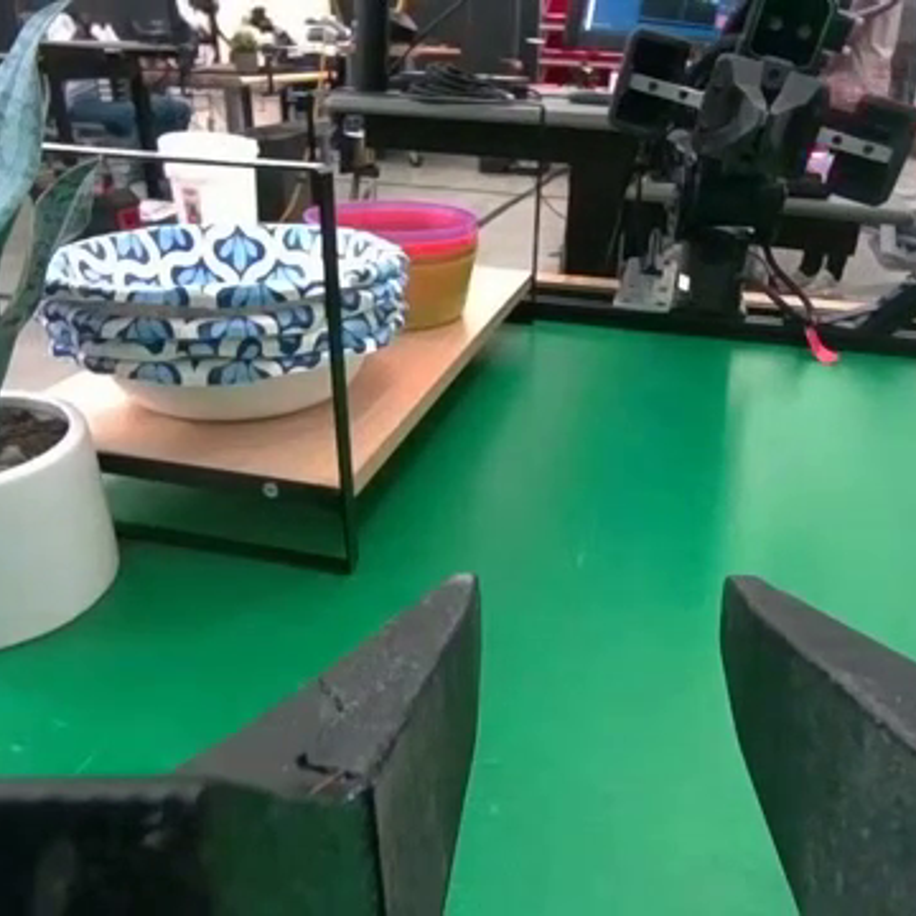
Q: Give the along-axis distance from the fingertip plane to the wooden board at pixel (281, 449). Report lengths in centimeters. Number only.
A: 26.6
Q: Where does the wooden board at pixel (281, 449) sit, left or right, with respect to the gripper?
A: left
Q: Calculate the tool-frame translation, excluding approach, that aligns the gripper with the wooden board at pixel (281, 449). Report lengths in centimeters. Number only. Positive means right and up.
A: (-12.6, -6.8)
